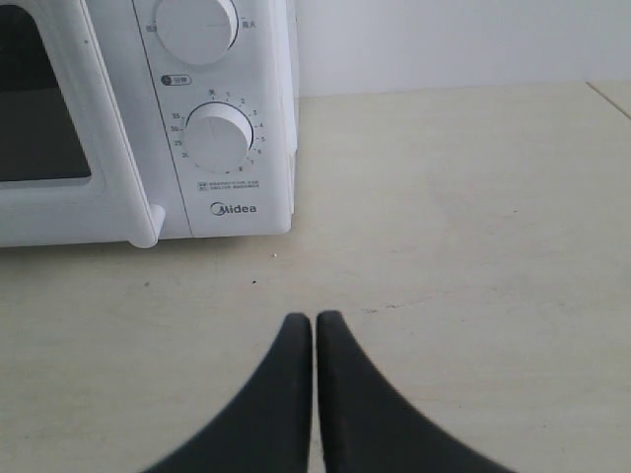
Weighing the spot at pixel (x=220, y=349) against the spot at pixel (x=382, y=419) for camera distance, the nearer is the spot at pixel (x=382, y=419).
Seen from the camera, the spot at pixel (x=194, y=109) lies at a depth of 32.6 cm.
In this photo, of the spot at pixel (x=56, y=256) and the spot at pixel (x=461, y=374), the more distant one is the spot at pixel (x=56, y=256).
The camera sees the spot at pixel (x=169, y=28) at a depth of 28.4 cm.
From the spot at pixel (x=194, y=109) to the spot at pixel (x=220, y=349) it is 16.1 cm.
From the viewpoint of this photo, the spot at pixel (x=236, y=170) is 35.5 cm away.
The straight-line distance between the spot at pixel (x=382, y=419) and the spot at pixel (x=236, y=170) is 29.7 cm.
